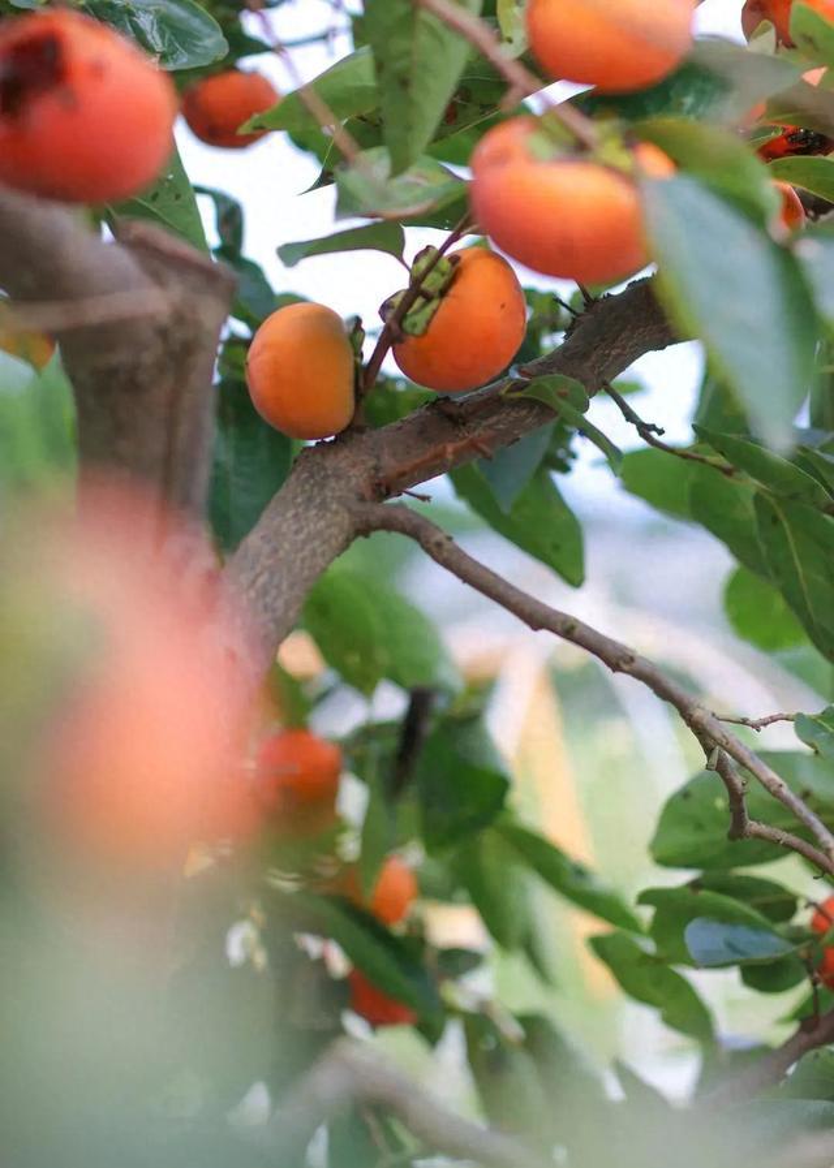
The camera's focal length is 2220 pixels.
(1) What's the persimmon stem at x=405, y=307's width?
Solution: Around 0.6 centimetres, I'd say.
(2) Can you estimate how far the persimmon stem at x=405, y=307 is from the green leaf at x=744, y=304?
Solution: They're about 25.5 centimetres apart.
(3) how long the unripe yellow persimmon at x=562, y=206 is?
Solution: Best guess, 6.9 centimetres.
